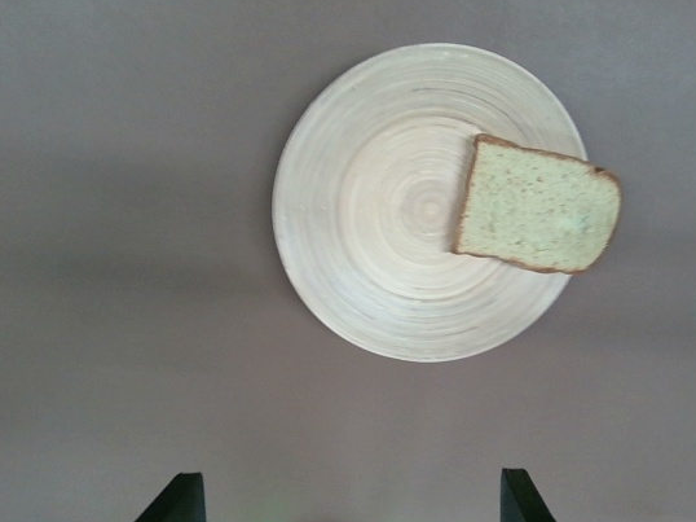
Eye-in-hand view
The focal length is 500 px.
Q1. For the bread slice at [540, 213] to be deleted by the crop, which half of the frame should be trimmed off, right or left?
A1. right

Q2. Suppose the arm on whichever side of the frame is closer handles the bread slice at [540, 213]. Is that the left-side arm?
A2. no

